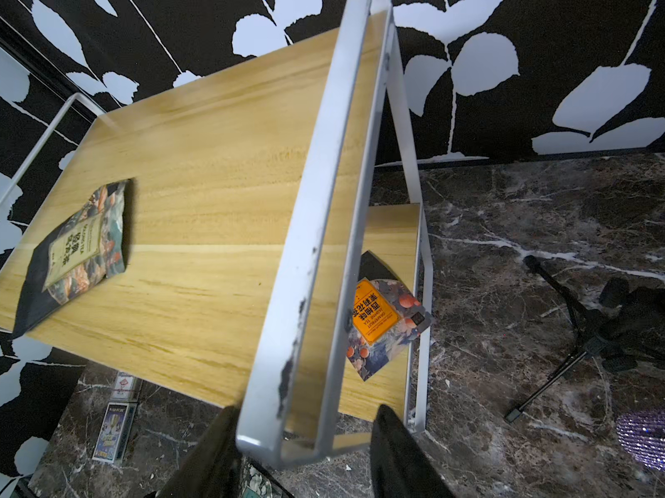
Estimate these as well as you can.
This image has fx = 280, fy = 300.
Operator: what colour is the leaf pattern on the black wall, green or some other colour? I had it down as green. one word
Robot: White
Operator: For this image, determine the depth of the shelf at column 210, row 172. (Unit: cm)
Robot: around 15.1 cm
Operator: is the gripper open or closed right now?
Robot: Open
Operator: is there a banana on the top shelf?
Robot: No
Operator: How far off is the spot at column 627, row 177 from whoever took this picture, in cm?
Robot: around 41.1 cm
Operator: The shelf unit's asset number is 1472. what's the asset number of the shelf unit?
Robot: The shelf unit's asset number is 1472.
